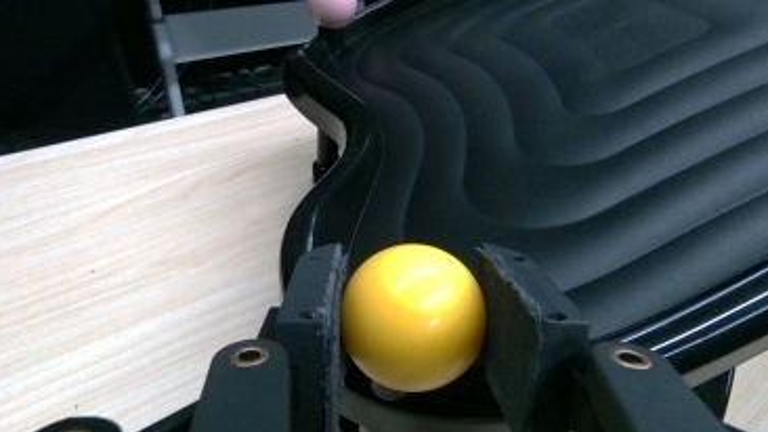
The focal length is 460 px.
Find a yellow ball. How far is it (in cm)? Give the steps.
Location: (412, 315)
Endpoints: (414, 244), (414, 391)
Apparent span = 391 - 244 = 147 px
Real span ≈ 2.9 cm
Distance = focal length · real span / apparent span = 460 · 2.9 / 147 = 9.1 cm
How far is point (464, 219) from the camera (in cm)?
14.2
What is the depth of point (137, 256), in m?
0.287
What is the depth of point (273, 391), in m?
0.061
